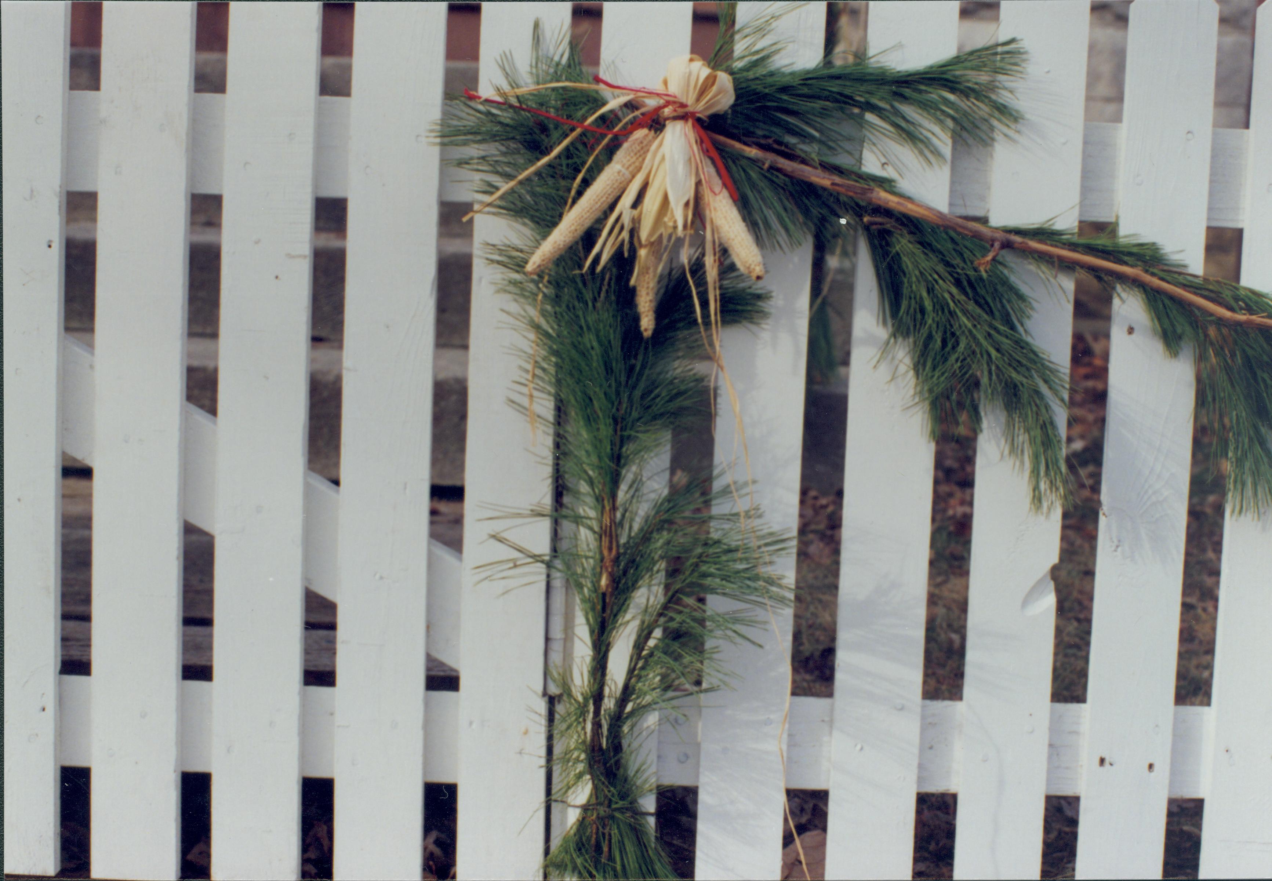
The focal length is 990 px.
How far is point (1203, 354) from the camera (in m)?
0.993
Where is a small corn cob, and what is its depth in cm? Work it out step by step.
Location: (593, 201)
Edges: (528, 275), (650, 135)
Size in pixels = sqrt((650 - 528)**2 + (275 - 135)**2) = 186 px
Actual size ~ 16.6 cm
Depth = focal length * actual size / size in pixels = 990 * 16.6 / 186 = 88.4 cm
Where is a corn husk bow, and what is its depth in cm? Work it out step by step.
Location: (663, 189)
Edges: (643, 332), (709, 68)
Size in pixels = sqrt((709 - 643)**2 + (332 - 68)**2) = 272 px
Actual size ~ 24.6 cm
Depth = focal length * actual size / size in pixels = 990 * 24.6 / 272 = 89.5 cm
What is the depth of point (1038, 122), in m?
0.995
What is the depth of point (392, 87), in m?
0.990
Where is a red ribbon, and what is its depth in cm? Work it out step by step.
Location: (635, 125)
Edges: (464, 89), (719, 153)
Size in pixels = sqrt((719 - 464)**2 + (153 - 89)**2) = 263 px
Actual size ~ 24.0 cm
Depth = focal length * actual size / size in pixels = 990 * 24.0 / 263 = 90.3 cm
